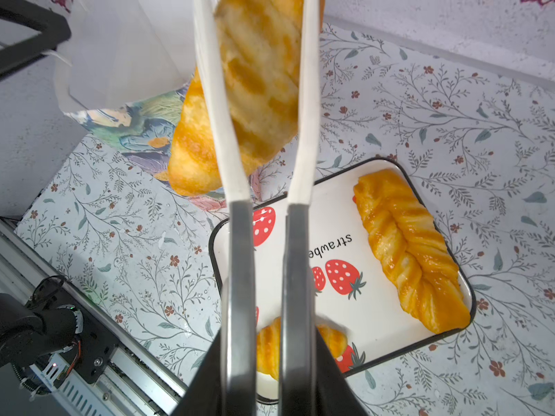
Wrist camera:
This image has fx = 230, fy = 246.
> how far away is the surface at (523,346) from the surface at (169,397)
51.2cm
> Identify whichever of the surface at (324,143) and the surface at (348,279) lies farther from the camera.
the surface at (324,143)
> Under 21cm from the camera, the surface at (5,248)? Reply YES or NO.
NO
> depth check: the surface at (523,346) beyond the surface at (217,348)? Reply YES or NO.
YES
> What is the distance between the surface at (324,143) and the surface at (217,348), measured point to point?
41.3cm
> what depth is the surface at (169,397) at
36.0cm
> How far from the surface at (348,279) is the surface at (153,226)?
36.1cm
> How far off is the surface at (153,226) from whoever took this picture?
43.6cm
